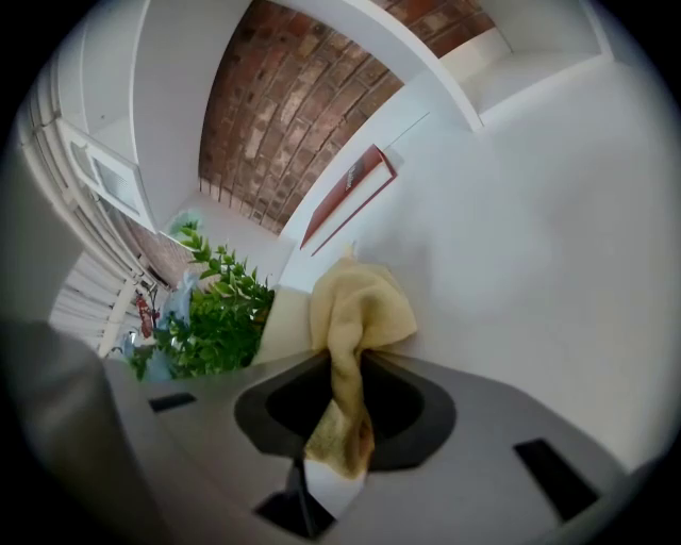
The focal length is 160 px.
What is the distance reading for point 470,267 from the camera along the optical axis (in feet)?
0.31

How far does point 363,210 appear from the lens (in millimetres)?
272

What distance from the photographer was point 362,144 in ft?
1.13

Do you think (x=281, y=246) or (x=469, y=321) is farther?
(x=281, y=246)

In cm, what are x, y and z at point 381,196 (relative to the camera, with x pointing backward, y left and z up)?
(-24.2, -5.8, 12.1)

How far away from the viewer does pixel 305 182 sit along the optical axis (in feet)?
1.77

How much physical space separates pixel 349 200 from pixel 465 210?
197 millimetres

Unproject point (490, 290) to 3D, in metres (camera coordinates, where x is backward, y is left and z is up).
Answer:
(-0.078, -0.088, -0.011)

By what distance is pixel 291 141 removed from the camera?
1.364 feet

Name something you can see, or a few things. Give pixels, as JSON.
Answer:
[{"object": "yellow cloth", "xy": [358, 309]}, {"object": "brick wall", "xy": [277, 117]}]

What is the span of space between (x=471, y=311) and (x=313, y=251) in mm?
338

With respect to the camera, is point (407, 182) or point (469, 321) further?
point (407, 182)

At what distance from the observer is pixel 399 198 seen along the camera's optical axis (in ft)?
0.65

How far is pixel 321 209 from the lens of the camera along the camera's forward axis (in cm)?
38.2

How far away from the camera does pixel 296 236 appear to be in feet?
2.20

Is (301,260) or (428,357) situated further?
(301,260)

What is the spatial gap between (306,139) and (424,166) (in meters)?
0.41

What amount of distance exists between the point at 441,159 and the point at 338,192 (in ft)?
0.70
